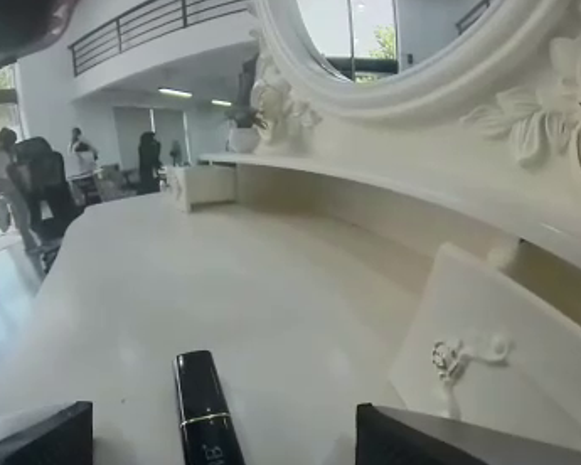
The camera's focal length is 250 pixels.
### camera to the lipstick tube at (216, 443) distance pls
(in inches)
3 inches.

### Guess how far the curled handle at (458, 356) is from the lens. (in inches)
3 inches.

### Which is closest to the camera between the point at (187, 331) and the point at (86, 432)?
The point at (86, 432).

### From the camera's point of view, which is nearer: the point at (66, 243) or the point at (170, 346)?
The point at (170, 346).

